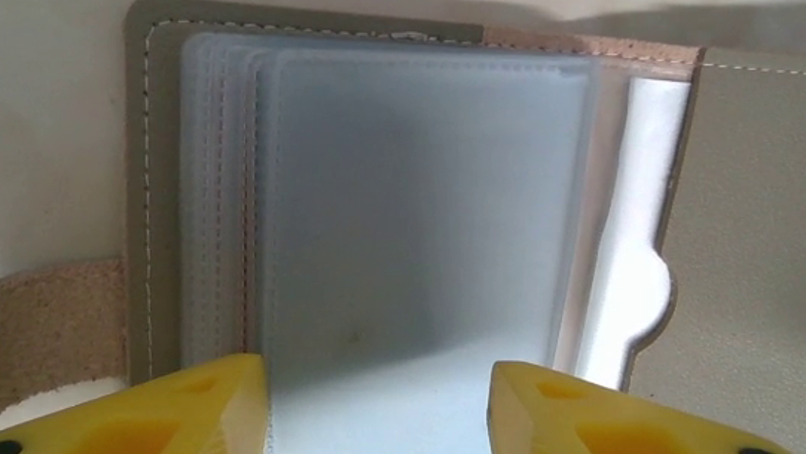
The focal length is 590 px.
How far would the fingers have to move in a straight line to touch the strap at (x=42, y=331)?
5.4 cm from the fingertips.
